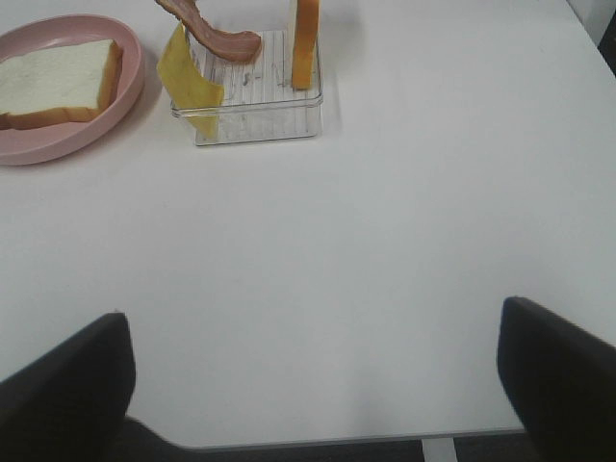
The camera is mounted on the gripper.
Prompt: How far is pixel column 272, row 231 located from pixel column 555, row 49? (Unit: cm)
Response: 34.6

Prompt: Pixel column 555, row 49 — depth? (Unit: cm)
Response: 48.9

Prompt: Which object, pixel column 596, row 28 or pixel column 216, row 318, has more distance to the camera?
Response: pixel column 596, row 28

